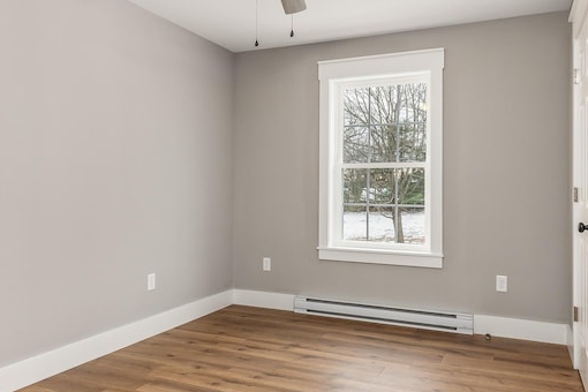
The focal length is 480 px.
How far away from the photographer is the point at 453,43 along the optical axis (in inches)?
154

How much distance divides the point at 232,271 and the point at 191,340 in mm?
1209

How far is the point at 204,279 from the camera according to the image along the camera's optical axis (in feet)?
14.4

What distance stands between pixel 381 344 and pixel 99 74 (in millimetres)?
2772

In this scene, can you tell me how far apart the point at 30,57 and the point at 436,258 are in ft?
10.5

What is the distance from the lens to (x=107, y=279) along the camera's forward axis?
3.40 metres

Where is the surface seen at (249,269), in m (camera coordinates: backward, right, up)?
(-4.72, -0.43, -0.72)

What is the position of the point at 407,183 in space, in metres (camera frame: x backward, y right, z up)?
(-4.17, 0.99, 0.10)

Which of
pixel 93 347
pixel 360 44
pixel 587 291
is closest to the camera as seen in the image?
pixel 587 291

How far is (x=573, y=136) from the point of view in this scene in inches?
129

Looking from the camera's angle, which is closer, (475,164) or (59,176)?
(59,176)

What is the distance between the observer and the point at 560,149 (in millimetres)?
3570

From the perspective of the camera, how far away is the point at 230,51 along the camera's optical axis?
15.5 feet

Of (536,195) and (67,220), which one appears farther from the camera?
(536,195)

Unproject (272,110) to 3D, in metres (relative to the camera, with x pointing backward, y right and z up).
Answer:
(-4.63, -0.20, 0.82)

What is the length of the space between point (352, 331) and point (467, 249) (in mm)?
1139

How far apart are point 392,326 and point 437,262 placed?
2.15 feet

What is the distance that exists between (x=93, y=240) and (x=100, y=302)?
17.3 inches

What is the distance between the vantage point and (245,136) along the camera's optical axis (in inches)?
187

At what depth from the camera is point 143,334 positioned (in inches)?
145

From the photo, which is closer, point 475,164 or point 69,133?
point 69,133

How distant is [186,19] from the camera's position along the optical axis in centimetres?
387

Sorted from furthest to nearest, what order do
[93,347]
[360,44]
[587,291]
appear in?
[360,44] → [93,347] → [587,291]
